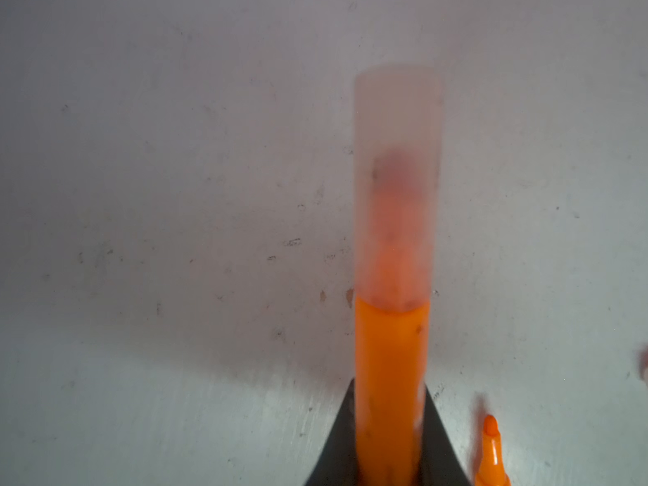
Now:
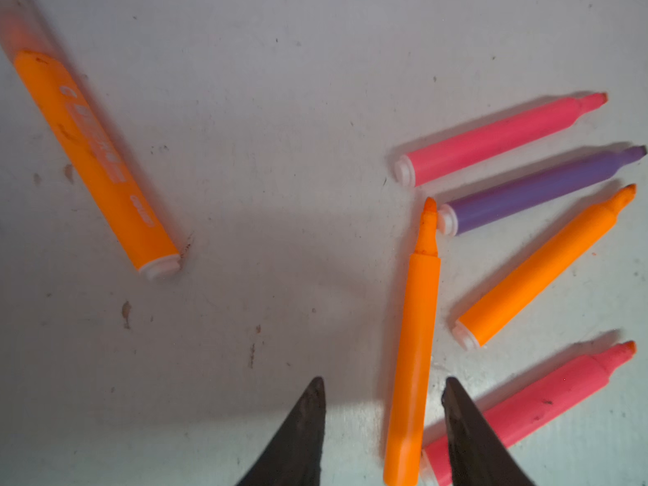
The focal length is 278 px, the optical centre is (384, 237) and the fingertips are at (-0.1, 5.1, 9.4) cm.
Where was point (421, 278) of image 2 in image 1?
out of view
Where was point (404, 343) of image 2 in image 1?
out of view
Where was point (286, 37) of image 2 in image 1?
[567, 206]
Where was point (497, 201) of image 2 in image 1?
out of view
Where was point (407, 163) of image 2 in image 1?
out of view
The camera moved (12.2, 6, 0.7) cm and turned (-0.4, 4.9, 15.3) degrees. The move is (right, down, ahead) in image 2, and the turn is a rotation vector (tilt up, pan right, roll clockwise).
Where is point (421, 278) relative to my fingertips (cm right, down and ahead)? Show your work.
In image 1: out of view, so can't triangulate
Estimated depth ≈ 12.5 cm
Right of the camera = (x − centre x) × depth / focal length = (421 − 384) × 12.5 / 278 = 1.7 cm
Down from the camera = (y − centre y) × depth / focal length = (278 − 237) × 12.5 / 278 = 1.8 cm
Offset = (right, down, depth) − fingertips = (1.7, 1.8, 12.5) − (-0.1, 5.1, 9.4) = (1.8, -3.3, 3.1) cm
Between the fingers? no
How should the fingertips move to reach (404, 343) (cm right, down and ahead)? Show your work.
In image 1: out of view, so can't triangulate
Estimated depth ≈ 12.4 cm
Right of the camera ≈ 0.9 cm
Down from the camera ≈ 4.4 cm
Offset = (right, down, depth) − fingertips = (0.9, 4.4, 12.4) − (-0.1, 5.1, 9.4) = (1.0, -0.7, 3.0) cm
Between the fingers? no
